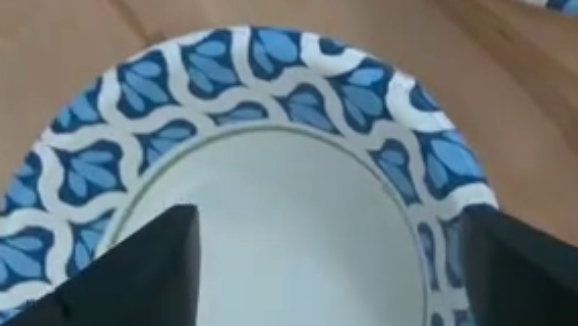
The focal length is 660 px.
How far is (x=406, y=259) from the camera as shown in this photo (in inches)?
9.31

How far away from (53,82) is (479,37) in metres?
0.201

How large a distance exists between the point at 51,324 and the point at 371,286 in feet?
0.611

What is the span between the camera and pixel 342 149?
24.4 cm

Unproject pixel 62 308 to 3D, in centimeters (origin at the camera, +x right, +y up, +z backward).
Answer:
(-2.4, -1.5, -7.0)

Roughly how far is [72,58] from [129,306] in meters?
0.275

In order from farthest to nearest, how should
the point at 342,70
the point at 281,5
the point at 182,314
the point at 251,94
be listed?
the point at 281,5, the point at 251,94, the point at 342,70, the point at 182,314

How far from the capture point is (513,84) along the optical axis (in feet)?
0.828

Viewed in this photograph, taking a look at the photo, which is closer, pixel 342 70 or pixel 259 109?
pixel 342 70

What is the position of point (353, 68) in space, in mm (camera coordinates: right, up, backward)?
(21, 31, -216)

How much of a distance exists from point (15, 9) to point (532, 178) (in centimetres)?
26.5

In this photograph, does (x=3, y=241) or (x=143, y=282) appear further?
(x=3, y=241)

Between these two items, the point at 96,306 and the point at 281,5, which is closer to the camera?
the point at 96,306

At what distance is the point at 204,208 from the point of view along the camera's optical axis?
26.5cm

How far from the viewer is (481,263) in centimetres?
9.9

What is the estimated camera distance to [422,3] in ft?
0.884

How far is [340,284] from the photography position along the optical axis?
0.813ft

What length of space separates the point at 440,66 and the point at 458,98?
0.015 metres

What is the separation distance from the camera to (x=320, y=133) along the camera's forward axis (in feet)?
0.803

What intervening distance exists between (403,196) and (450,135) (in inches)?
1.30

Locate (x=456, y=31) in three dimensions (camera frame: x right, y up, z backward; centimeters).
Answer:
(6.7, 5.3, -26.3)

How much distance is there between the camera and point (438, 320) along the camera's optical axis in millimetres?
215

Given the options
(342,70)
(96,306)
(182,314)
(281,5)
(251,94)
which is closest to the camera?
(96,306)
